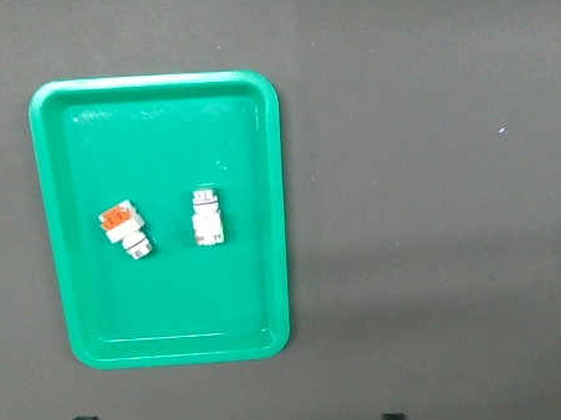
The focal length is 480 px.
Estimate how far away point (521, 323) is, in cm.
62.4
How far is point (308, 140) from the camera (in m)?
0.550
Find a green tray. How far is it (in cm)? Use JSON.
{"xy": [141, 141], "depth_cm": 54.0}
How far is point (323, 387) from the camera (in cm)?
63.5
